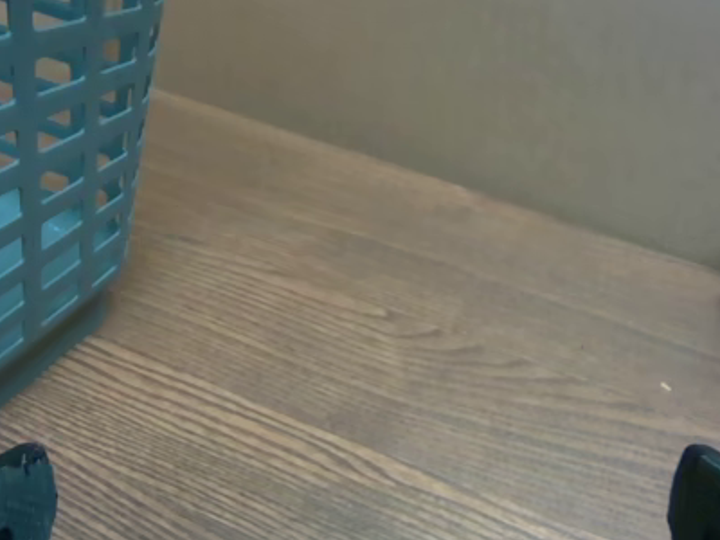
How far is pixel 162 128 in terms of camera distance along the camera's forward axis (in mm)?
582

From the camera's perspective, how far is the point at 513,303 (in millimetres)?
453

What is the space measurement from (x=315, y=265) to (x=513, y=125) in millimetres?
268

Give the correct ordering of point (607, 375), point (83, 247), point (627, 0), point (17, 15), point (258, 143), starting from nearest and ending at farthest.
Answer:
point (17, 15), point (83, 247), point (607, 375), point (627, 0), point (258, 143)

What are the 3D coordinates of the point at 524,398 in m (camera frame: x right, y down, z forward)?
(0.103, 0.081, 0.366)

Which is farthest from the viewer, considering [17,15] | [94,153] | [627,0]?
[627,0]

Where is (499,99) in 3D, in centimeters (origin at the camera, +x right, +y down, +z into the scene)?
(13.5, -16.5, 56.8)

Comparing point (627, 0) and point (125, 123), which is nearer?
point (125, 123)

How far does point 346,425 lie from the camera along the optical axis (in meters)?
0.319

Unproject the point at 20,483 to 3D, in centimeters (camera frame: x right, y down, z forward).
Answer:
(-5.1, 3.2, 8.7)

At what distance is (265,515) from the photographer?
0.265m

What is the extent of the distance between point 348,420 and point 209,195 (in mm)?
254

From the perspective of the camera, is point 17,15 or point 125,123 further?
point 125,123

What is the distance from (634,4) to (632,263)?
22.8 centimetres

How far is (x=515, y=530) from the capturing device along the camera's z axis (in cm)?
28.7

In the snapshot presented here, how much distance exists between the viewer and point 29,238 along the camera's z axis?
228 millimetres

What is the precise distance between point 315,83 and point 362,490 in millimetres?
453

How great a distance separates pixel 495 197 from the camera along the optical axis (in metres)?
0.611

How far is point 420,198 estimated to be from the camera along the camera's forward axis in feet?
1.872

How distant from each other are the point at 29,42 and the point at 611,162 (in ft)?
1.676

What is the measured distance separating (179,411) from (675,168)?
0.491m

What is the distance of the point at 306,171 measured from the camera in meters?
0.567

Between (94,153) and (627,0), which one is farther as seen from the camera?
(627,0)
